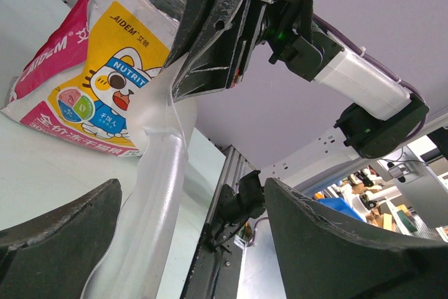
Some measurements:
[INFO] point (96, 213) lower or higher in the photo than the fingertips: lower
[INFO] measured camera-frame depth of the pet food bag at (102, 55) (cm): 35.9
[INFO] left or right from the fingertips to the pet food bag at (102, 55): left
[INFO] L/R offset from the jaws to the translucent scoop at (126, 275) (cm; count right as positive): -2.5
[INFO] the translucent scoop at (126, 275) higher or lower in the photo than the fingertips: lower
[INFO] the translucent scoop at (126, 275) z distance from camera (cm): 10.3
